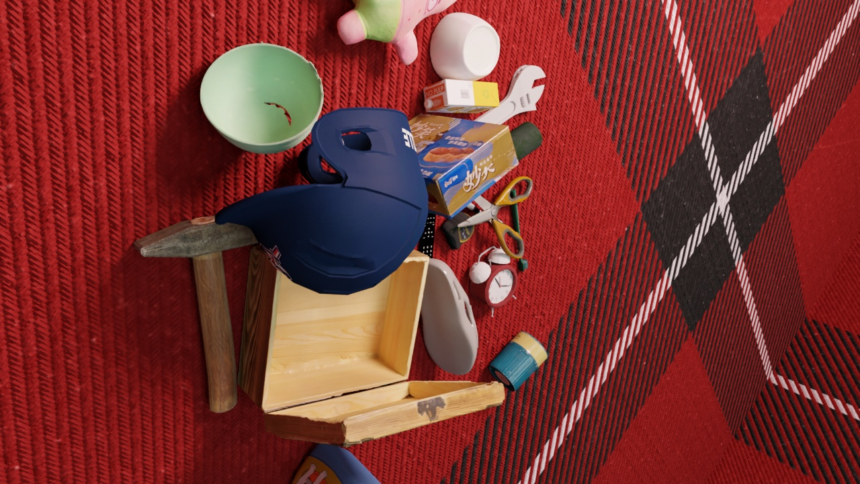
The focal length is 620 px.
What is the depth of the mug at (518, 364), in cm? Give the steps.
Opposite edges: (538, 340), (499, 380)
Real span across the line of sight ≈ 12.2 cm
Apparent span = √((538 - 499)² + (380 - 340)²) = 56 px
Distance from the camera = focal length · real span / apparent span = 620 · 12.2 / 56 = 135.1 cm
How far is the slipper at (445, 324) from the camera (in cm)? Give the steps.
Opposite edges: (442, 260), (455, 374)
Real span across the line of sight ≈ 21.2 cm
Apparent span = √((455 - 442)² + (374 - 260)²) = 115 px
Distance from the camera = focal length · real span / apparent span = 620 · 21.2 / 115 = 114.3 cm
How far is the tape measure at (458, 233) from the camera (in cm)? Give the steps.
Opposite edges: (447, 242), (474, 226)
Real span across the line of sight ≈ 5.8 cm
Apparent span = √((474 - 447)² + (242 - 226)²) = 31 px
Distance from the camera = focal length · real span / apparent span = 620 · 5.8 / 31 = 116.0 cm
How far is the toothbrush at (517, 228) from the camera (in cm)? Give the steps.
Opposite edges: (512, 189), (523, 270)
Real span across the line of sight ≈ 16.9 cm
Apparent span = √((523 - 512)² + (270 - 189)²) = 82 px
Distance from the camera = focal length · real span / apparent span = 620 · 16.9 / 82 = 127.8 cm
